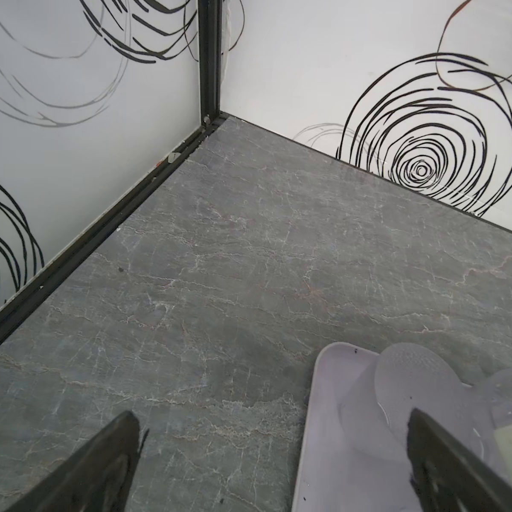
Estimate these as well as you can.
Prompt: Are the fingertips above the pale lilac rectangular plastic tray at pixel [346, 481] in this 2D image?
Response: Yes.

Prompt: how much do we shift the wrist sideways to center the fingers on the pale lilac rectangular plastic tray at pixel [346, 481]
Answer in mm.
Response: Taken left-right from the claw, the pale lilac rectangular plastic tray at pixel [346, 481] is located 66 millimeters right.

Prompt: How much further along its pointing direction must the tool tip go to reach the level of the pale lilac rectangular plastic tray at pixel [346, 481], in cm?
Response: Measured along the approach axis, the fingertips are short of the pale lilac rectangular plastic tray at pixel [346, 481] by 8 centimeters.

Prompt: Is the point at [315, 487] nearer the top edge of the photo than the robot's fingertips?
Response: No.

